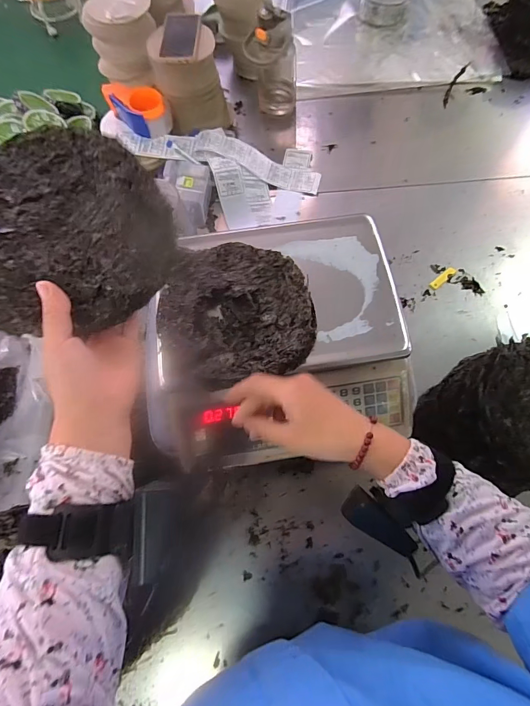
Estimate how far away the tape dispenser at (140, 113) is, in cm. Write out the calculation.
Edges: (102, 84), (169, 133)
Actual size ≈ 19.8 cm
Size in pixels = √((169 - 102)² + (133 - 84)²) = 83 px
Focal length ≈ 380 px
Distance = focal length × actual size / size in pixels = 380 × 19.8 / 83 = 90.7 cm
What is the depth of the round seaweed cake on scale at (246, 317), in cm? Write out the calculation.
Edges: (156, 317), (316, 317)
Actual size ≈ 20.4 cm
Size in pixels = 316 - 156 = 160 px
Distance = focal length × actual size / size in pixels = 380 × 20.4 / 160 = 48.4 cm
